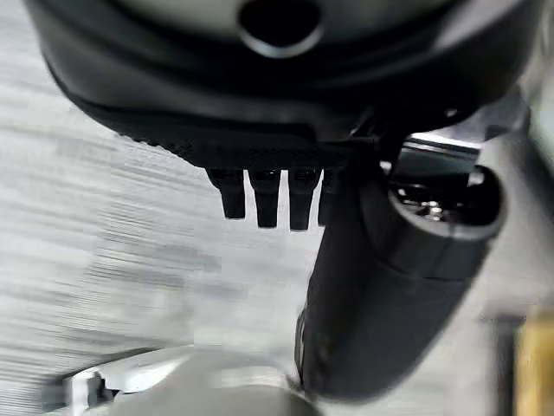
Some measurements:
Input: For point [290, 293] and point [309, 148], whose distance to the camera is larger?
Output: point [290, 293]
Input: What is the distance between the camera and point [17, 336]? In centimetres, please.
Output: 42.0 cm
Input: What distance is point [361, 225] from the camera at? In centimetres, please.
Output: 5.8 cm
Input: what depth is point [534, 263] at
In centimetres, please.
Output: 87.6 cm
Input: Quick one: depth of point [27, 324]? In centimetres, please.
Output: 42.8 cm
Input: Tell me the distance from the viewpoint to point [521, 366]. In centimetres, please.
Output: 63.5 cm
